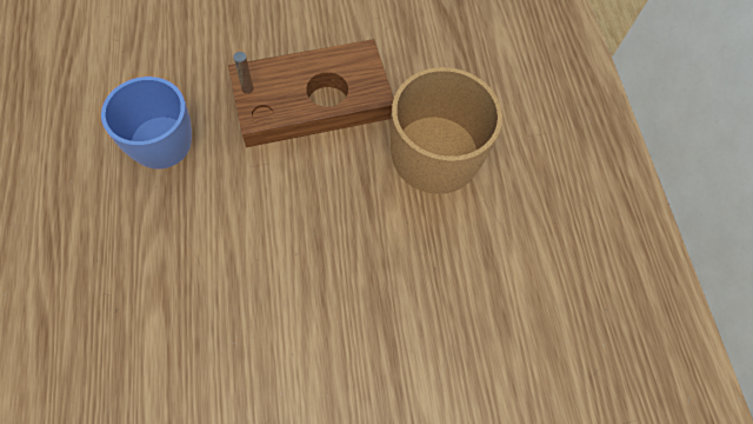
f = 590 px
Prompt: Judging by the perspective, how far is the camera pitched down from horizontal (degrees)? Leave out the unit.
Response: 65

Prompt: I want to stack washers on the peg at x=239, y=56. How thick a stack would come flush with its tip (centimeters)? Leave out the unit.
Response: 4.5

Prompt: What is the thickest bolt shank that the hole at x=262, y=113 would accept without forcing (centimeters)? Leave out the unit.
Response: 1.9

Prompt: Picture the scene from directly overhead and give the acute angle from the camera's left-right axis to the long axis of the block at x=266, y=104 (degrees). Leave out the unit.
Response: 15

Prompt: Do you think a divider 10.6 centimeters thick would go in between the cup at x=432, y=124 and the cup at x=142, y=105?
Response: yes

